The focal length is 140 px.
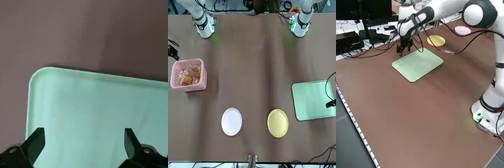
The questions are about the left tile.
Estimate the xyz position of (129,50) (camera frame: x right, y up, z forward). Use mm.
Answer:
(73, 55, 217)

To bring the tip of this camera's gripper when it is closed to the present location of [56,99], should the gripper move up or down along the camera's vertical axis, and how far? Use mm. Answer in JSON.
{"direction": "up", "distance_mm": 26}

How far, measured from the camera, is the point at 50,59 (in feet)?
0.757

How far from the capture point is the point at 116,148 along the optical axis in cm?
23.5

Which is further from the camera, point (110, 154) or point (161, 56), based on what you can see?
point (110, 154)

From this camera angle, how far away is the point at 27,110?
0.235 metres

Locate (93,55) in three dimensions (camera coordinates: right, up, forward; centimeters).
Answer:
(1.7, 4.7, 22.3)

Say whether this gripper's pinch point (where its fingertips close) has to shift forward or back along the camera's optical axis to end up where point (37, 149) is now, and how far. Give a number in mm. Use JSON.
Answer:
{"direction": "back", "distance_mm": 29}

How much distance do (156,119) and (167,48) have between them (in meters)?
0.120

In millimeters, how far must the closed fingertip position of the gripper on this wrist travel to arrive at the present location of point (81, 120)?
81

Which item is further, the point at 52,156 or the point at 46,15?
the point at 52,156

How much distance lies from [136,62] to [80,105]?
0.383 ft

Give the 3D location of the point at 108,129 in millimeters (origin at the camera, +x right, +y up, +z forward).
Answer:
(43, -80, 233)

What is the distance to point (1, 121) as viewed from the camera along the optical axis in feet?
0.819

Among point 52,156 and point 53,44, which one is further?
point 52,156

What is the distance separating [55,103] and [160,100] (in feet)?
0.582

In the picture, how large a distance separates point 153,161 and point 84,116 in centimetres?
15.8

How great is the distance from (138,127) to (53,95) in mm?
158

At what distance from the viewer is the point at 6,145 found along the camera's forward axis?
0.833ft

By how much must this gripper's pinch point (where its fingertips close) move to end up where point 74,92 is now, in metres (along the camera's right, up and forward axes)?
(-0.018, 0.038, 0.077)

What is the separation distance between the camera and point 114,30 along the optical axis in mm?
216

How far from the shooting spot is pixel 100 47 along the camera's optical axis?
8.70 inches

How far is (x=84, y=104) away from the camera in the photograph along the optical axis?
0.763 ft

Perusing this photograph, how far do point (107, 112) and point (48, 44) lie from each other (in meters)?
0.151

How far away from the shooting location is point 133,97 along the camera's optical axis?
224 millimetres
